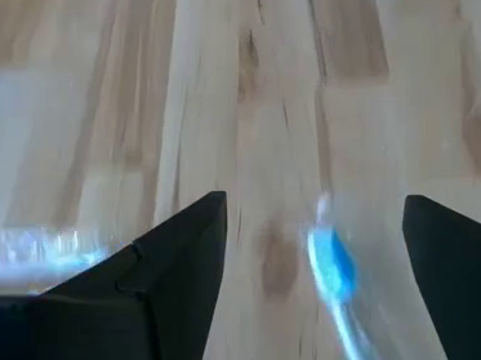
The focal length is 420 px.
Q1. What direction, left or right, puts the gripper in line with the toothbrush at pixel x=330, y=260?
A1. Right.

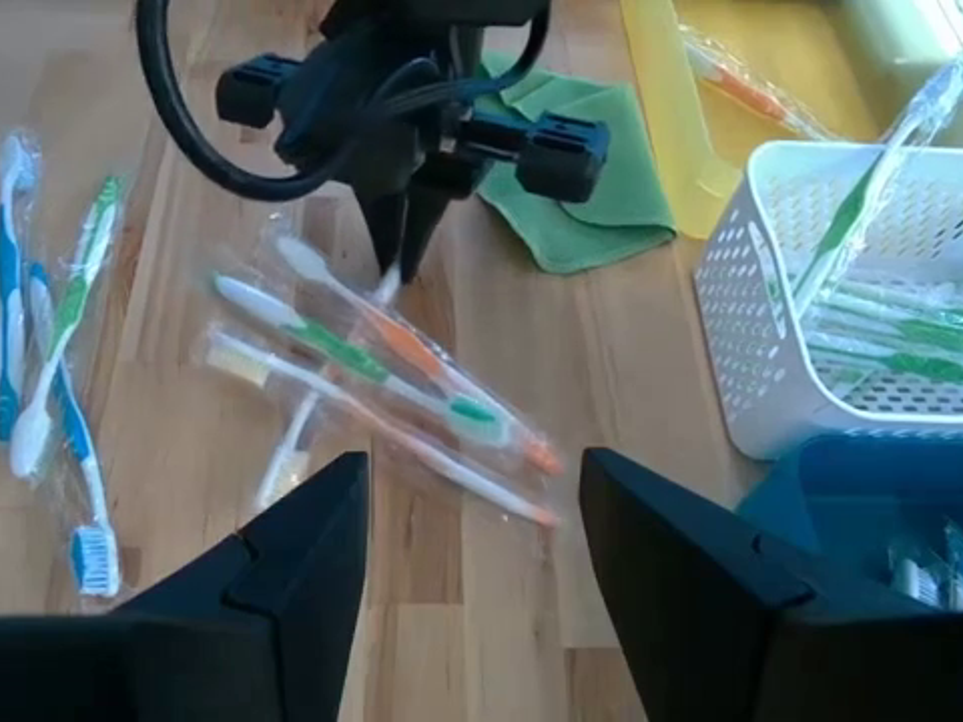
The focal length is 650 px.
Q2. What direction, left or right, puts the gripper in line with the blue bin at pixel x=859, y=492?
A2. Right.

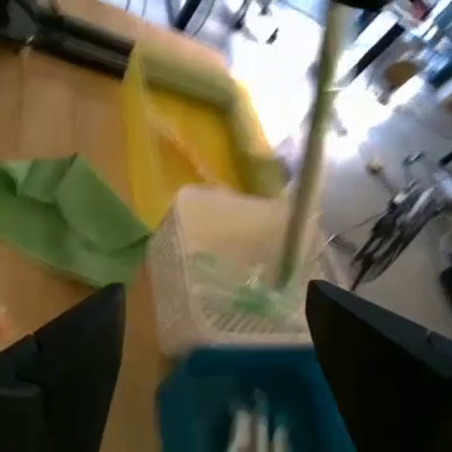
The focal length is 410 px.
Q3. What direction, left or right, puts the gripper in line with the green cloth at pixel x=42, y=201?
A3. Left.

